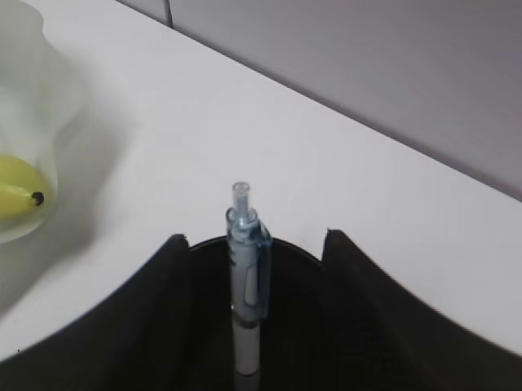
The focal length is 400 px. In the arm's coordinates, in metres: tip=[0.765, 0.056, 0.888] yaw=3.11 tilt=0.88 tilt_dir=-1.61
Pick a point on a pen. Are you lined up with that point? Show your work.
Pen: at (245, 302)
Where the gripper would land if lowered straight down: (258, 276)
Offset right in the image ≈ -0.004 m
Offset up in the image ≈ -0.007 m
Image right, in the arm's axes = (cos(yaw), sin(yaw)) = (cos(3.11), sin(3.11)) = (-1.000, 0.032)
Image up, in the arm's axes = (-sin(yaw), cos(yaw)) = (-0.032, -1.000)
Move = offset right × image right + offset up × image up = -0.004 × (-1.000, 0.032) + (-0.007) × (-0.032, -1.000) = (0.004, 0.007) m
Target = tip + move = (0.765, 0.056) + (0.004, 0.007) = (0.769, 0.063) m
Length of the move = √(0.004² + 0.007²) = 0.008 m
Lined up (within 0.02 m)? 0.008 < 0.02, so yes
